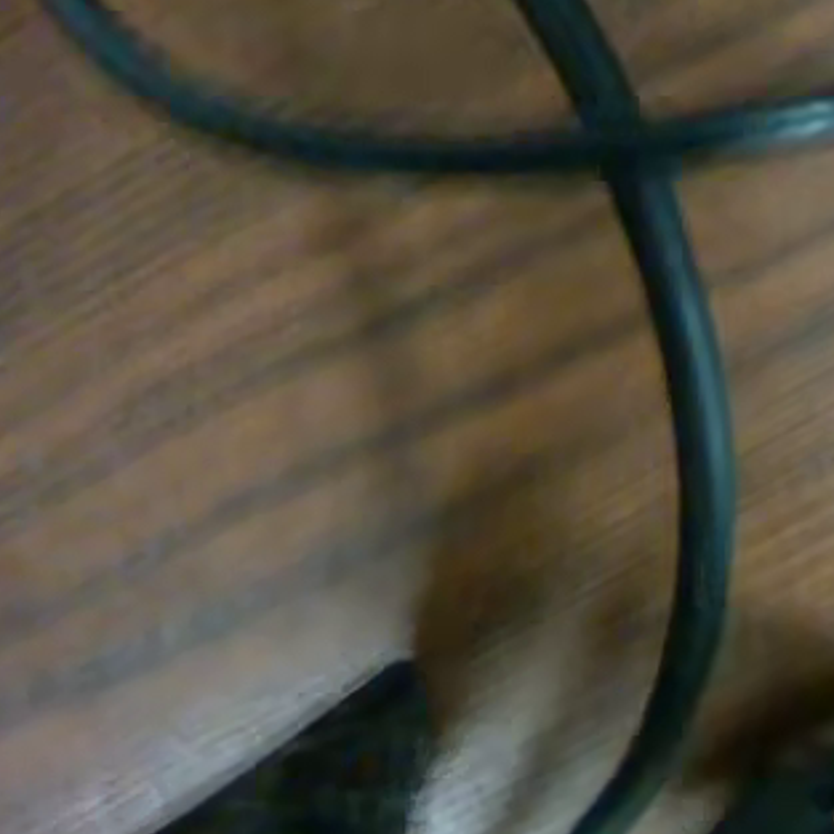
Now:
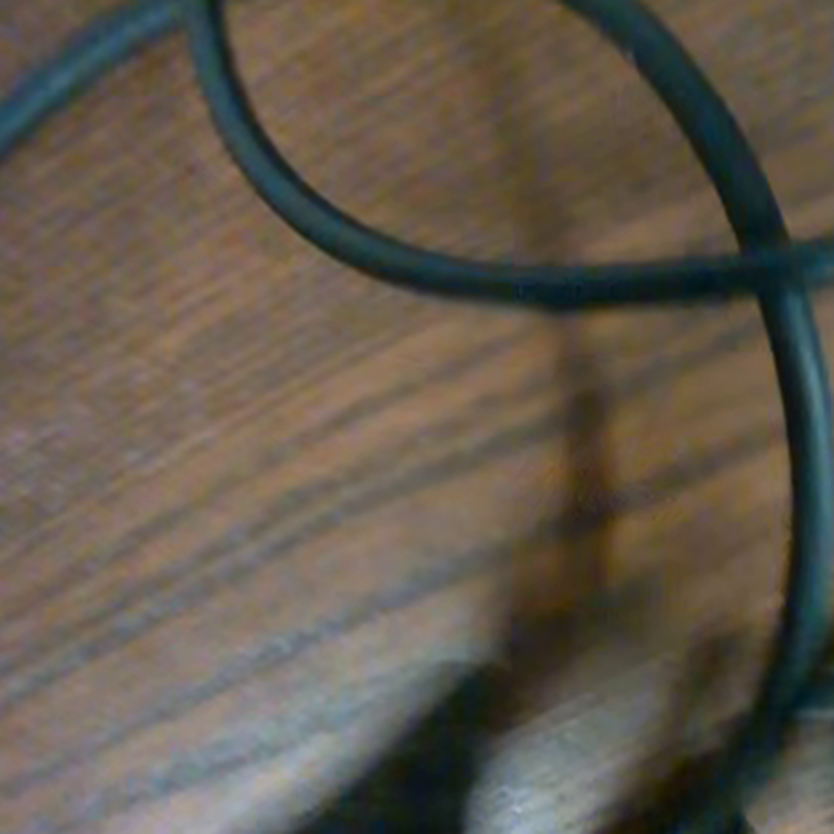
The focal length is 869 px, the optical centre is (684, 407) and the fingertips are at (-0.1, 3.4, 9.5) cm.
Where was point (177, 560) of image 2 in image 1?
[27, 463]
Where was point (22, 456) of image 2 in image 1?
out of view
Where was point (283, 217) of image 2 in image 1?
[122, 84]
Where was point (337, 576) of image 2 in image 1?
[206, 473]
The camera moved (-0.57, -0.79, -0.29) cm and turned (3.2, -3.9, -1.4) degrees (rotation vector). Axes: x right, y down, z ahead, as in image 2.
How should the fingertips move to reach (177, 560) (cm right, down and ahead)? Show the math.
Match in image 1: (27, 463)
Lens distortion: small
Corrected for the turn = (27, 463) rotated by (-3.2, 3.9, 1.4) degrees = (111, 493)
Shift in y = 493 − 560 = -67 px
Pixels from centre = 493 − 407 = 86 px
Depth = (focal length × move down − pixels from centre × move ahead) / shift = (869 × (-0.79) − 86 × (-0.29)) / (-67) = (-686.51 − (-24.94)) / (-67) = -661.57 / (-67) = 9.9 cm
Right of the camera = (x − centre x) × depth / focal length = (177 − 684) × 9.9 / 869 = -5.8 cm
Down from the camera = (y − centre y) × depth / focal length = (560 − 407) × 9.9 / 869 = 1.7 cm
From the fingertips = (right, down, depth) − fingertips = (-5.8, 1.7, 9.9) − (-0.1, 3.4, 9.5) = (-5.7, -1.7, 0.4) cm
Between the fingers? no
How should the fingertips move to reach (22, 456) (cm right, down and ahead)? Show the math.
Match in image 1: out of view, so can't triangulate
Estimated depth ≈ 9.8 cm
Right of the camera = (x − centre x) × depth / focal length = (22 − 684) × 9.8 / 869 = -7.5 cm
Down from the camera = (y − centre y) × depth / focal length = (456 − 407) × 9.8 / 869 = 0.6 cm
From the fingertips = (right, down, depth) − fingertips = (-7.5, 0.6, 9.8) − (-0.1, 3.4, 9.5) = (-7.4, -2.8, 0.3) cm
Between the fingers? no
